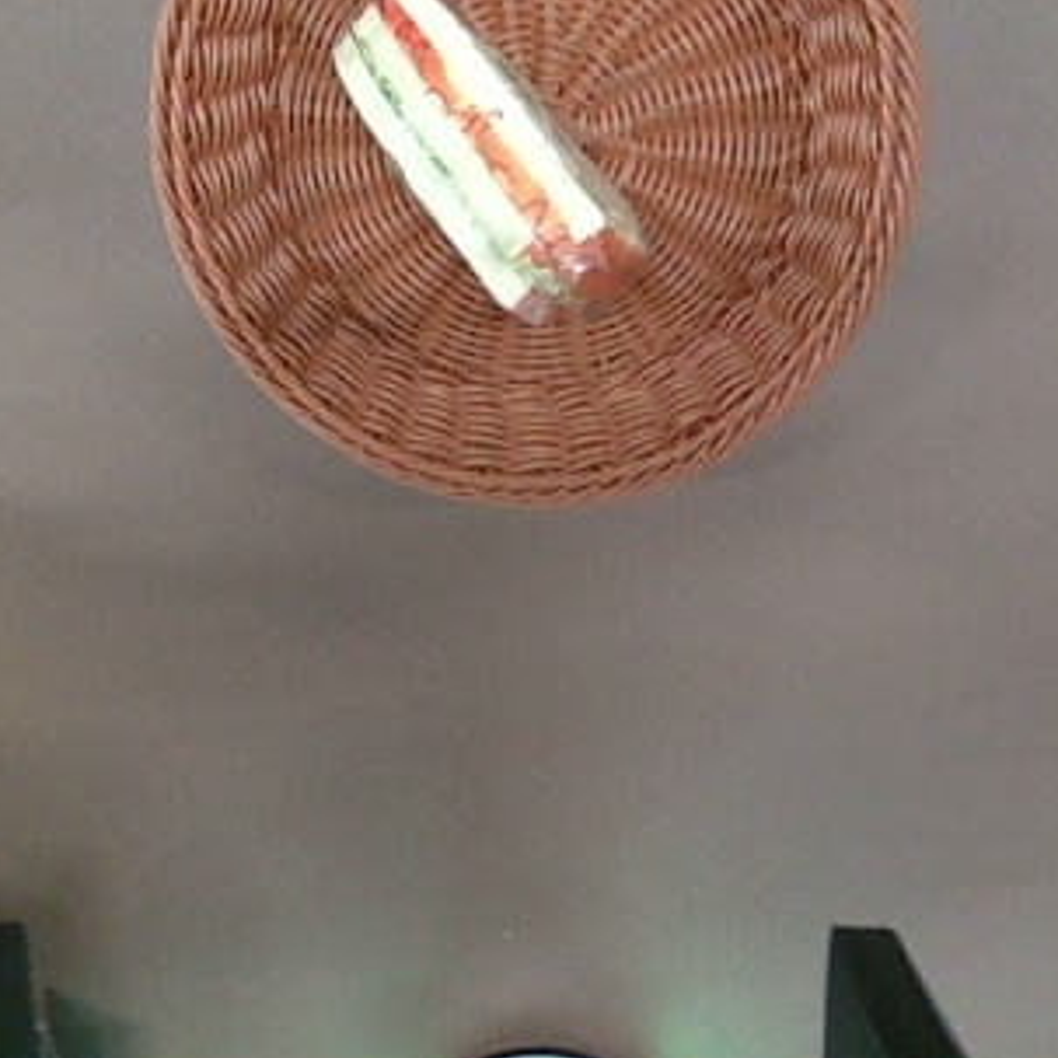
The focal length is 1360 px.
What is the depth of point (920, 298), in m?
0.592
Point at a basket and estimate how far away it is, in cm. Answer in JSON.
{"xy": [291, 288], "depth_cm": 56.7}
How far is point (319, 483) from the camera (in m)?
0.628
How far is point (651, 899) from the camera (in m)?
0.713
